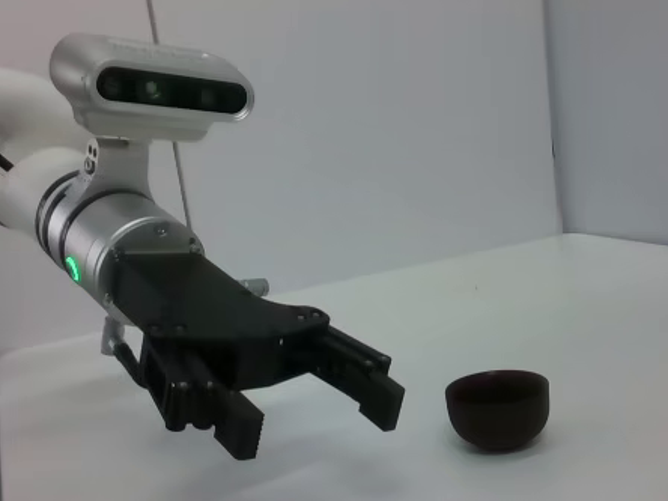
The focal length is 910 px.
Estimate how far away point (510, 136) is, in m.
0.968
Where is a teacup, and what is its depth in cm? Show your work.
Location: (498, 408)
Opposite edges: (447, 412), (548, 412)
Apparent size = 548 − 447 = 101 px
Physical size ≈ 4.9 cm
Distance = focal length × physical size / apparent size = 910 × 4.9 / 101 = 44.1 cm
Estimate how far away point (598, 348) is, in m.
0.598
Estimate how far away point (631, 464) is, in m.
0.418
